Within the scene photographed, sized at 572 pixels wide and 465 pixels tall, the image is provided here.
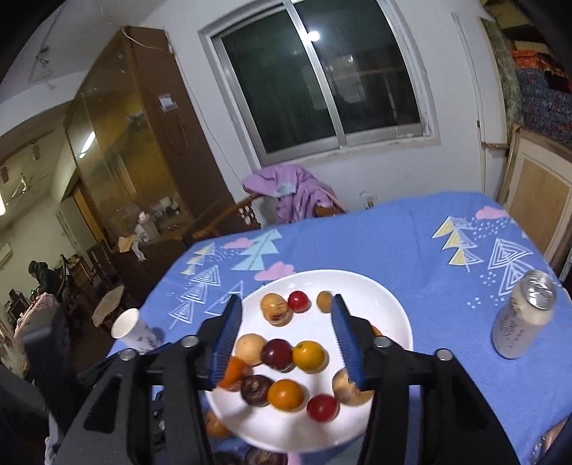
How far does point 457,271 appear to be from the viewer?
261 millimetres

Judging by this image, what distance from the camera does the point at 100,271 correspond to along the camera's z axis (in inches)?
57.56

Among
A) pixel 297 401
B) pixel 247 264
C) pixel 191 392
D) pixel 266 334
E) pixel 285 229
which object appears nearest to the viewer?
pixel 191 392

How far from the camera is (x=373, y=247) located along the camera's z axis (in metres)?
0.378

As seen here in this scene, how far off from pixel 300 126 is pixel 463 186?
3.582 ft

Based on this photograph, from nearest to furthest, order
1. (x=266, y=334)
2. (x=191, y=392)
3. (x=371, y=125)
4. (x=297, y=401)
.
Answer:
(x=191, y=392) → (x=297, y=401) → (x=266, y=334) → (x=371, y=125)

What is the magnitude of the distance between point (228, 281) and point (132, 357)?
393 millimetres

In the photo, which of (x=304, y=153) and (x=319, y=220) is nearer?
(x=319, y=220)

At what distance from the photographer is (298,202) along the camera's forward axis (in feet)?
3.313

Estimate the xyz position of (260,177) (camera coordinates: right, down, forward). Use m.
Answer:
(-0.142, -0.343, 1.096)

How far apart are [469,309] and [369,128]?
1224mm

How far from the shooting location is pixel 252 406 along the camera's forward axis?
0.204 meters

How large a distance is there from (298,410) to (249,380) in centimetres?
6.7

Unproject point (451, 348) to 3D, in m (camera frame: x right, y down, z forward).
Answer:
(0.192, 0.123, 0.183)

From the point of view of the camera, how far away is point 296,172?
100.1 cm

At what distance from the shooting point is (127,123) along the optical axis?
0.899 m

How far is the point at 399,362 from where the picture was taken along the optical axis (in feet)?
0.214

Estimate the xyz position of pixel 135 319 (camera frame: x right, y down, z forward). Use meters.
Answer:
(-0.279, 0.138, 0.316)

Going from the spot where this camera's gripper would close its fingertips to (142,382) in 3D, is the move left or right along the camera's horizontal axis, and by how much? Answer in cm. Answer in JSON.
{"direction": "left", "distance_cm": 5.7}

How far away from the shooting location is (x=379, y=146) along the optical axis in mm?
1079

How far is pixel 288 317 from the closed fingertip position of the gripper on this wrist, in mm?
197

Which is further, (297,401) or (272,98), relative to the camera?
(272,98)

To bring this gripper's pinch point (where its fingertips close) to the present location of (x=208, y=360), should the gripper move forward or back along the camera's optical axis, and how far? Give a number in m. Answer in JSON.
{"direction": "back", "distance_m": 0.057}

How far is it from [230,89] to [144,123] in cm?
58.6

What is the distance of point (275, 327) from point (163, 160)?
1.061 metres

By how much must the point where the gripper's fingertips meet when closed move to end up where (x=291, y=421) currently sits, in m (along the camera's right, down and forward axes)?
(0.003, 0.153, 0.051)

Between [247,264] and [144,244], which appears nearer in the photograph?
[247,264]
